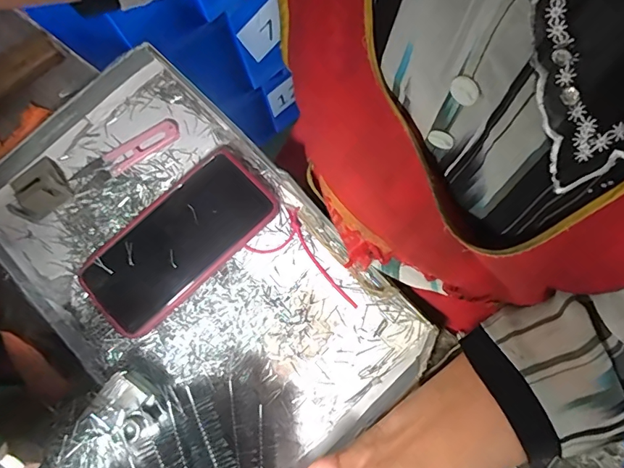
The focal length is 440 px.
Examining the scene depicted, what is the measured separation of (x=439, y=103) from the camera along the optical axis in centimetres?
19.7

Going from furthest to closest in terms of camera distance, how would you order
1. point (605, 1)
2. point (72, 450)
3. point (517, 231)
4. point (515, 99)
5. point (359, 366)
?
1. point (359, 366)
2. point (72, 450)
3. point (517, 231)
4. point (515, 99)
5. point (605, 1)

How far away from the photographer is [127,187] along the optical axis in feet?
1.302

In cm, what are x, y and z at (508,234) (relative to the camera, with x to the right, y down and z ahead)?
(9.8, 0.1, 21.8)

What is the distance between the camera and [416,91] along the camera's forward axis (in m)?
0.203

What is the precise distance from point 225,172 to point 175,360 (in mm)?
157

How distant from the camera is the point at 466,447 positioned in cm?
23.1

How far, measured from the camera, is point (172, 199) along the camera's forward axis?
374mm

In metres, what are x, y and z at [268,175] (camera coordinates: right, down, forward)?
(-0.038, -0.051, 0.393)

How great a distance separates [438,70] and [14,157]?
36.7 centimetres

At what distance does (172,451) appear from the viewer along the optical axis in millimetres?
256

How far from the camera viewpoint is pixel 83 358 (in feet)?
1.127

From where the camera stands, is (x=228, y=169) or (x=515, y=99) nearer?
(x=515, y=99)

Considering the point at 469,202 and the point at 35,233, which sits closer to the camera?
the point at 469,202

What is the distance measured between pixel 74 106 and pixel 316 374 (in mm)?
308

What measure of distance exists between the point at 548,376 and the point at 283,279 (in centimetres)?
20.7

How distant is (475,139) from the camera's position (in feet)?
0.665

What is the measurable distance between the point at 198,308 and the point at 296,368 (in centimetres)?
9.3

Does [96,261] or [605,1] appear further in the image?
[96,261]

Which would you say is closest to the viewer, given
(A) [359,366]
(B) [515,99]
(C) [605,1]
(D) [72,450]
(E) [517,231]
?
(C) [605,1]

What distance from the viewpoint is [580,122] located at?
0.146m

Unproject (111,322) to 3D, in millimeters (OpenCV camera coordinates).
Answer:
(-158, 71, 356)

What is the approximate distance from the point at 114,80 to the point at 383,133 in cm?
28.2
